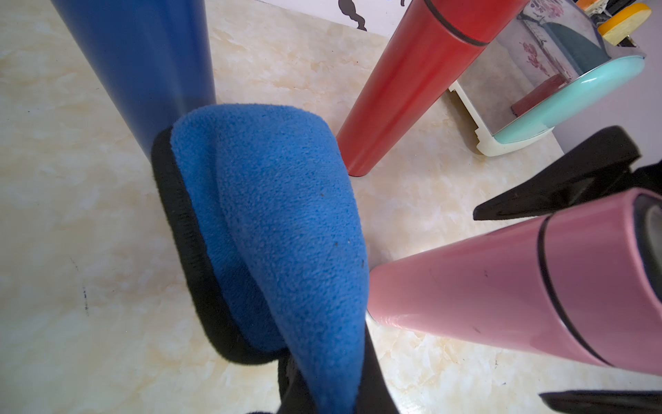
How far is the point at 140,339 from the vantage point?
18.6 cm

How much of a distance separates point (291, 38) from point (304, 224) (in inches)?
15.76

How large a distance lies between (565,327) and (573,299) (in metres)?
0.014

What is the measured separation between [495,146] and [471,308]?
0.379 m

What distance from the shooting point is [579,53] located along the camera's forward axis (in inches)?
12.41

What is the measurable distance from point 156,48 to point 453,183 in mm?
399

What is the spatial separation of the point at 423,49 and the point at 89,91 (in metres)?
0.326

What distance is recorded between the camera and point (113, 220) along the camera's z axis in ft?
0.682

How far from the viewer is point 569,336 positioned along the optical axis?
0.310 feet

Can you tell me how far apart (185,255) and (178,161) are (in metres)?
0.030

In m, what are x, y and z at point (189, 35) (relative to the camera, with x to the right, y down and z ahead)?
(-0.075, -0.079, 0.119)

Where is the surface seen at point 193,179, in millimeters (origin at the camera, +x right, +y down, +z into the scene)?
(-48, -6, 80)

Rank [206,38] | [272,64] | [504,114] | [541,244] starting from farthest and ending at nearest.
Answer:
[504,114]
[272,64]
[206,38]
[541,244]

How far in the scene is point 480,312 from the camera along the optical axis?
0.410 feet

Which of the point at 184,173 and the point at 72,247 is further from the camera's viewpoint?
the point at 72,247

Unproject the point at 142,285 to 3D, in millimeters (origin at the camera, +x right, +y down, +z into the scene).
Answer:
(-164, 69, 198)

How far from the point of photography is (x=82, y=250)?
0.193 m

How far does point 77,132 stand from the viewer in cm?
22.2

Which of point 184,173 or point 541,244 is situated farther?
point 541,244

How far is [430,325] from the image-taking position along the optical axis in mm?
165

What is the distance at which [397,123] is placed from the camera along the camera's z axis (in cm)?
22.1

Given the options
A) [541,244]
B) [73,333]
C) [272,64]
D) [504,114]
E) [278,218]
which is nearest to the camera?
[278,218]

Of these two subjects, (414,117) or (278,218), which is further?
(414,117)
